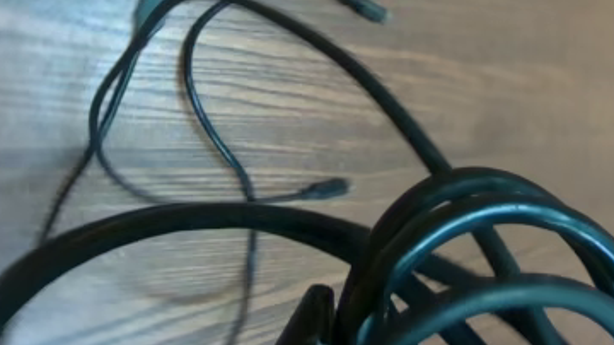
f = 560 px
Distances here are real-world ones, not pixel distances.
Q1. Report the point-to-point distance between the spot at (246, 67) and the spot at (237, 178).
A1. approx. 71mm

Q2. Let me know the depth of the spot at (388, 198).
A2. approx. 418mm

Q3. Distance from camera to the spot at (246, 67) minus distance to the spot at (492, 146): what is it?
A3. approx. -109mm

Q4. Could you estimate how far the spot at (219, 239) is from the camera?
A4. approx. 361mm

